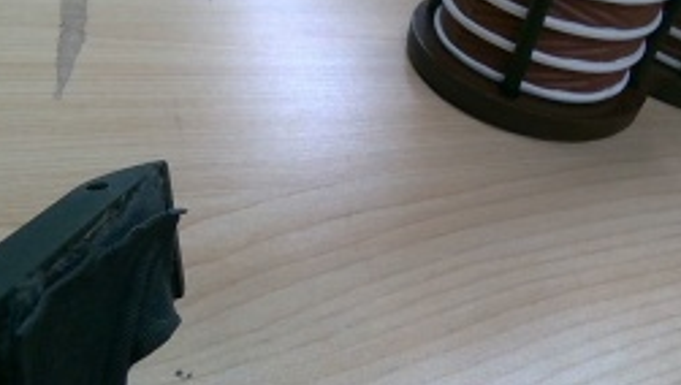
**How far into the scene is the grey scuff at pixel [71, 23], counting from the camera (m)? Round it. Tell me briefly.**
The camera is 0.24m from the grey scuff at pixel [71, 23].

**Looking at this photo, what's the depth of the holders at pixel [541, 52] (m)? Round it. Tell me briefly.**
Approximately 0.21m.

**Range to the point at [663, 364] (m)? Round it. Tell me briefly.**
Maybe 0.15m.

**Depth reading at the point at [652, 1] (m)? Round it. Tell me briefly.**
0.19m or so.

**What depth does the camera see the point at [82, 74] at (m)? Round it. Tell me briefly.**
0.22m.

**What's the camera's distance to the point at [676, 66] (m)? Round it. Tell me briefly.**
Estimated at 0.25m.

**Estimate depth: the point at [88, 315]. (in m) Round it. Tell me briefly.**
0.07m from the camera.

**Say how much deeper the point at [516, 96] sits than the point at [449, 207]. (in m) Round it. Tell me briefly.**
0.03m behind.

